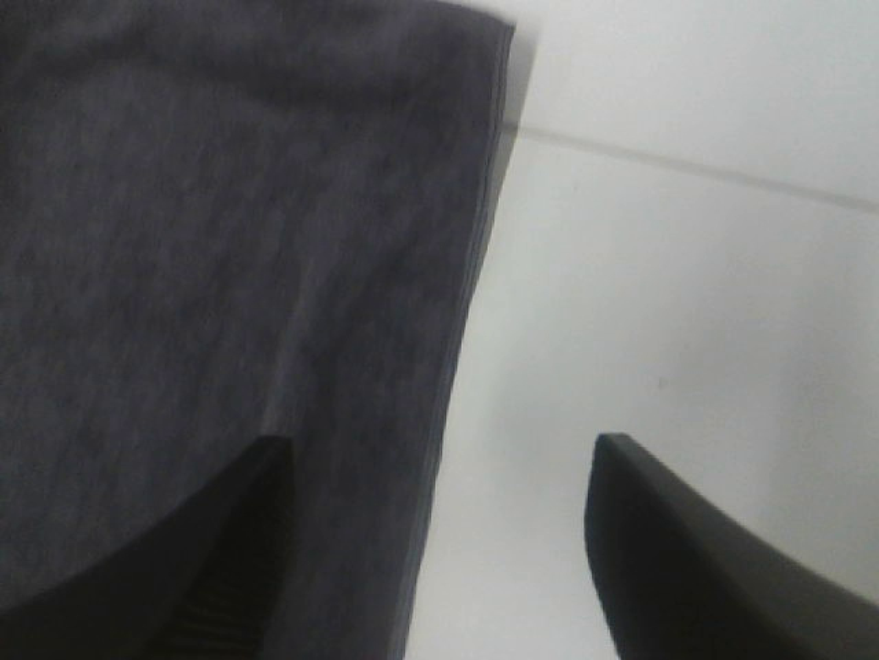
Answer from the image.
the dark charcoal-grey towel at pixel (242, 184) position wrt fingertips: 7.5 cm left, 1.9 cm up and 17.5 cm forward
